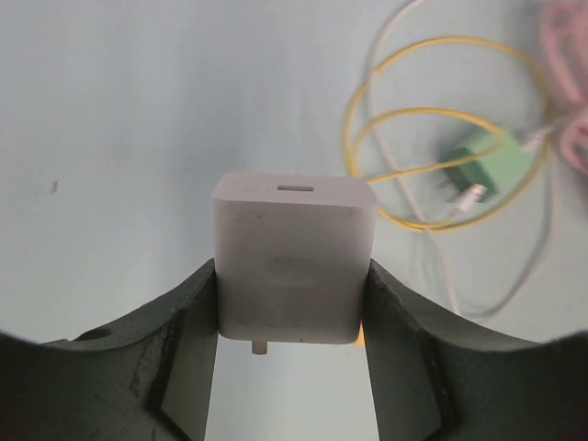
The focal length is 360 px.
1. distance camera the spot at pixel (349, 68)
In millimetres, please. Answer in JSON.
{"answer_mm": 265}
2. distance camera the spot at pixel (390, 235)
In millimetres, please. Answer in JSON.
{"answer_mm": 275}
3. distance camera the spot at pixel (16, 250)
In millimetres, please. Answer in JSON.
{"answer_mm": 262}
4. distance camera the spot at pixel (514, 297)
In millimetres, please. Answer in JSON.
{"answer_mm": 283}
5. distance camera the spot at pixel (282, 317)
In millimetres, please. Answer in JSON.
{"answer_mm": 127}
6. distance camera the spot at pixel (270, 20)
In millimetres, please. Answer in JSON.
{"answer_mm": 260}
